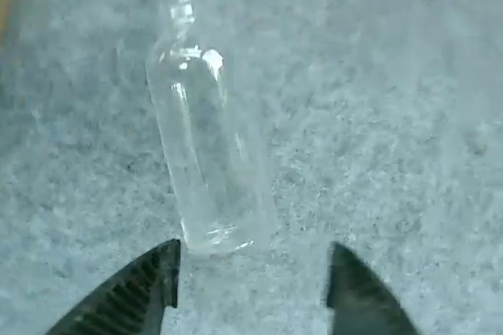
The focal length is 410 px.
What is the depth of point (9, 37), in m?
0.182
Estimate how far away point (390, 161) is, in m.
0.225
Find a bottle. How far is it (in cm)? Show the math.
Pixel: (208, 130)
Opposite edges: (160, 131), (250, 111)
Apparent size = √((250 - 160)² + (131 - 111)²) = 92 px
Physical size ≈ 4.6 cm
Distance from the camera = focal length · physical size / apparent size = 410 · 4.6 / 92 = 20.5 cm
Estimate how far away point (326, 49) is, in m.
0.215
